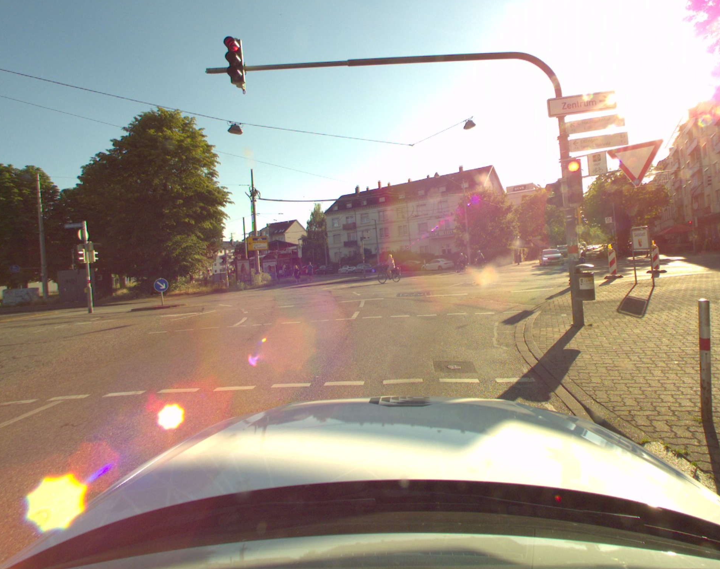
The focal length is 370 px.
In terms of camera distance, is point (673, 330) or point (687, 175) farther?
point (687, 175)

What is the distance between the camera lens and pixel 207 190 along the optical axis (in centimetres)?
3218

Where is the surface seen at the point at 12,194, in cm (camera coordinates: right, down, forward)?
(-3245, -846, 3757)

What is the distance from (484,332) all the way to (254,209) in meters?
30.2

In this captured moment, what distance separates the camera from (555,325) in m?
7.06

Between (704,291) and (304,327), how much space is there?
9.82 metres

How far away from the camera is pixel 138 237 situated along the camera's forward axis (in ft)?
102

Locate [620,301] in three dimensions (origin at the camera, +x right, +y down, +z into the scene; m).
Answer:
(6.23, 0.41, 8.30)

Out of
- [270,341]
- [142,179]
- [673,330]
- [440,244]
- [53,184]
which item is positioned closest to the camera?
[673,330]

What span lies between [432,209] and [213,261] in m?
43.8

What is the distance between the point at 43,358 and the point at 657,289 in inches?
583

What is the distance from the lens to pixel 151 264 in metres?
31.7

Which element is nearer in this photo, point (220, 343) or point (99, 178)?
point (220, 343)

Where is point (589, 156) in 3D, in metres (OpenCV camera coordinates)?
(4.26, -2.34, 6.30)

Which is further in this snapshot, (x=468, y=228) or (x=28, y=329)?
(x=468, y=228)

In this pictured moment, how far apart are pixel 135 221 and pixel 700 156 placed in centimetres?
6028

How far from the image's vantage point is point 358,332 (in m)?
7.68

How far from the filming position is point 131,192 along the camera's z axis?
2962 cm

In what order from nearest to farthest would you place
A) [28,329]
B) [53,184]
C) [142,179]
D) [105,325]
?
1. [105,325]
2. [28,329]
3. [142,179]
4. [53,184]

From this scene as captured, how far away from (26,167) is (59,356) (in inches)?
1734

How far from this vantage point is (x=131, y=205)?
2961 cm

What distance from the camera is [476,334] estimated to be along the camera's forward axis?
6852 millimetres

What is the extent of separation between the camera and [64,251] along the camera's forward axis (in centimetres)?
4238
